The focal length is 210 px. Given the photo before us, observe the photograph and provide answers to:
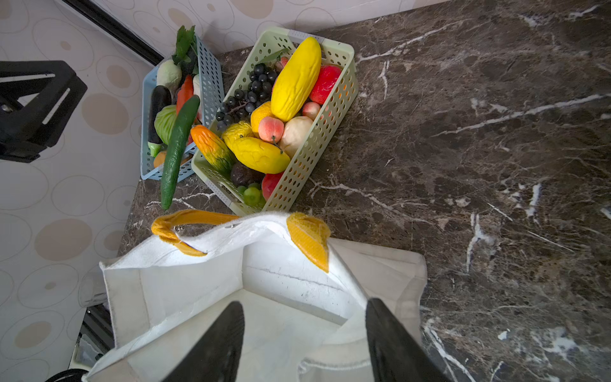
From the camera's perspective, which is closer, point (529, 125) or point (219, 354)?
point (219, 354)

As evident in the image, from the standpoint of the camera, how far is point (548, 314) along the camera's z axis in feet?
0.76

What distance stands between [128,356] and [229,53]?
62.0 cm

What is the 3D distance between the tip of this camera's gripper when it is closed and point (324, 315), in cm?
26.6

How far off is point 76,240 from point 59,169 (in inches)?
7.07

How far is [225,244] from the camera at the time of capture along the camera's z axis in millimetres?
211

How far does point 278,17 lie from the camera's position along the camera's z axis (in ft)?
1.55

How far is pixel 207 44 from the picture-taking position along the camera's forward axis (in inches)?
23.49

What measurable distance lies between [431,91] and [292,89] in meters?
0.22

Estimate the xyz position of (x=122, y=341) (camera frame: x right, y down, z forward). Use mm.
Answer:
(-179, 139, 208)

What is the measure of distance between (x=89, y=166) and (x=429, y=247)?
2.722 feet

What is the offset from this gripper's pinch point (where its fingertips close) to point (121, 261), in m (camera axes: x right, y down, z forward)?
(-0.183, 0.017, 0.119)

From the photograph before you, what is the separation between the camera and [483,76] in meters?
0.31

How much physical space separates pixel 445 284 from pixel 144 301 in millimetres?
358

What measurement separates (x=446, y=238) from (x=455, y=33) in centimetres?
29.9

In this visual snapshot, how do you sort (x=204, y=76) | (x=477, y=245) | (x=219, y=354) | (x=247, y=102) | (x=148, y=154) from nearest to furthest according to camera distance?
(x=219, y=354) → (x=477, y=245) → (x=247, y=102) → (x=204, y=76) → (x=148, y=154)

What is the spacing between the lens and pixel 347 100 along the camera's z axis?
359mm

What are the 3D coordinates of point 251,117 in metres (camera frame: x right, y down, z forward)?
(-0.097, -0.122, 0.388)

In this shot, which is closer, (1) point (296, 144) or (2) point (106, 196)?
(1) point (296, 144)

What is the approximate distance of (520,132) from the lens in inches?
10.82

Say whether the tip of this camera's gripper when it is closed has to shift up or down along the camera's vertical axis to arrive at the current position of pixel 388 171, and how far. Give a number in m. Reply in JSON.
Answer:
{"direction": "up", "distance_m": 0.076}

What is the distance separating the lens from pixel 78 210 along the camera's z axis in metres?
0.57

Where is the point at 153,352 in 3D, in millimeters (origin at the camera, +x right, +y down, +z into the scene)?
(-164, 164, 229)

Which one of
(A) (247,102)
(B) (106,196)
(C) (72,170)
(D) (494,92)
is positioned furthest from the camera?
(B) (106,196)

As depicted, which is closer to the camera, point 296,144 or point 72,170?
point 296,144

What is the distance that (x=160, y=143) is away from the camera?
526mm

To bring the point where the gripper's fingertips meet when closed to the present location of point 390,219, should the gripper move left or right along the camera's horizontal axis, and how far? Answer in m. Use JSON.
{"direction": "right", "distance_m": 0.128}
